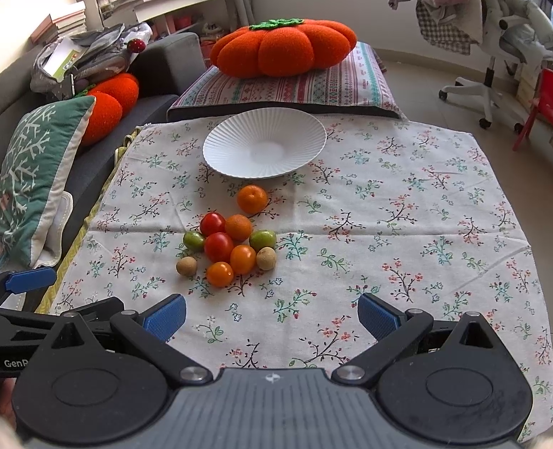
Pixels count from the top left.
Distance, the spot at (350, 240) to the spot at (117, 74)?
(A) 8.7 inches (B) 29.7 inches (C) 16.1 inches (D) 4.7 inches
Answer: B
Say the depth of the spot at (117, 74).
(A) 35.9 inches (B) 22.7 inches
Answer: B
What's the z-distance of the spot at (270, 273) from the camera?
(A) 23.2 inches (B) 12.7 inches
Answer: B
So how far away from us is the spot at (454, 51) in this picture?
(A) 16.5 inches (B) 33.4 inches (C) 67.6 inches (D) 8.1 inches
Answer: B
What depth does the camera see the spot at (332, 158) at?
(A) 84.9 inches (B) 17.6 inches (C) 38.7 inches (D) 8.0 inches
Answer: B
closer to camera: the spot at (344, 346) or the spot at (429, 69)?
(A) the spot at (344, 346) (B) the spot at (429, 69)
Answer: A
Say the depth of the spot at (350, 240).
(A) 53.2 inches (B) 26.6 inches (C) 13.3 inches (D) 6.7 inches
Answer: C
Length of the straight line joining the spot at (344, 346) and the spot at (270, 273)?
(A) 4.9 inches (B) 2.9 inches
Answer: A
